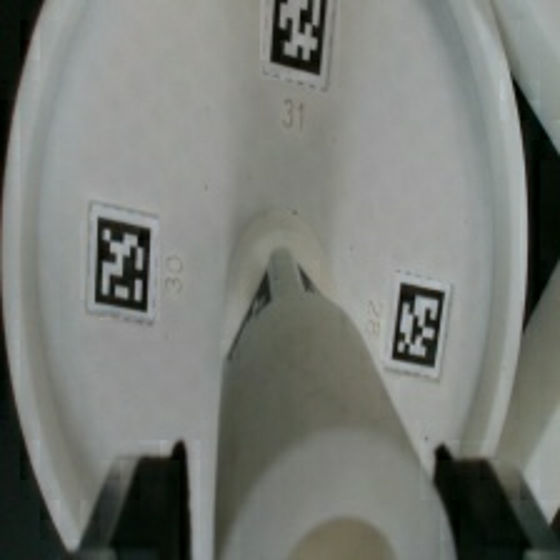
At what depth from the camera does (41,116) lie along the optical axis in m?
0.139

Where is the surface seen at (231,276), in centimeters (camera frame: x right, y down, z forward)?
(-2.1, 0.0, 15.8)

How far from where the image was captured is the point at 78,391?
0.163 m

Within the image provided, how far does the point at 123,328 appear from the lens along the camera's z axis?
161 mm

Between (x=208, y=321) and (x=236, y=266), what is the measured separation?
0.063 ft

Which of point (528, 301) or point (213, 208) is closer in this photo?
point (213, 208)

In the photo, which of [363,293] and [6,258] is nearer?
[6,258]

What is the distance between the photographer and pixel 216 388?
169 millimetres

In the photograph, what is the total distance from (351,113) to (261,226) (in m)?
0.044

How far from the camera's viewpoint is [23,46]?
0.147m

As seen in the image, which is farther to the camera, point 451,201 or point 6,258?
point 451,201

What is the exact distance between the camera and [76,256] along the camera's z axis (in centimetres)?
15.5

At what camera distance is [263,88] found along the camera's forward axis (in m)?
0.153

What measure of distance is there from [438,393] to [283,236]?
8.4 cm

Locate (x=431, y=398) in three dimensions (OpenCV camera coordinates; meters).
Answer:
(0.067, 0.031, 0.179)

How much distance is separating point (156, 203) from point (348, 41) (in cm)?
8.3

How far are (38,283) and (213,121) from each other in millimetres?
76

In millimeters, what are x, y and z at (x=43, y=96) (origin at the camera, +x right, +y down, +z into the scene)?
(-83, -35, 137)

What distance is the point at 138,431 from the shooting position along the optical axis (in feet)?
0.550

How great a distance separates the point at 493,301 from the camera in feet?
0.554

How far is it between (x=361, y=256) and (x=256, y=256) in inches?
1.84
